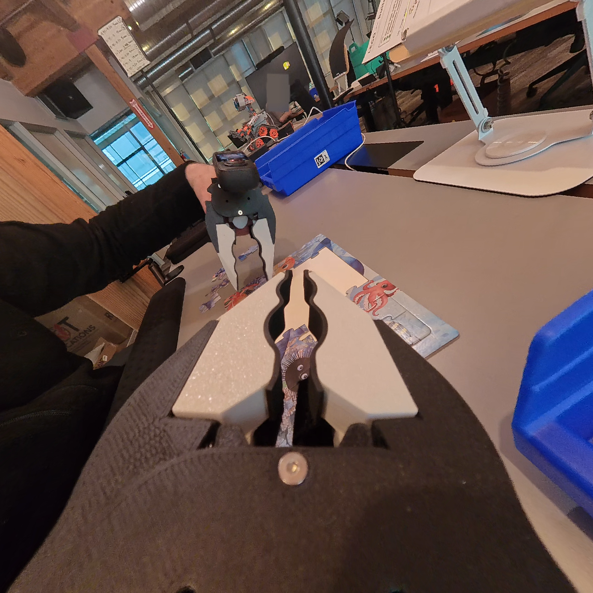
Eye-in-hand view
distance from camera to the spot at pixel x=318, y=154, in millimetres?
About 681 mm from the camera.
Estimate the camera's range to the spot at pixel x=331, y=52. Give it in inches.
Depth: 104.5 in.
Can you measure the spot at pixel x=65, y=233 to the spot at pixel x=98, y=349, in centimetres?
Estimated: 257.2 cm.
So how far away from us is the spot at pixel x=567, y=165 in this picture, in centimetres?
It's about 26.7 cm away.
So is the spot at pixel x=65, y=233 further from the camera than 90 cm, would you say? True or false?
False
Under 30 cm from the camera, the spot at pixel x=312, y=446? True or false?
True
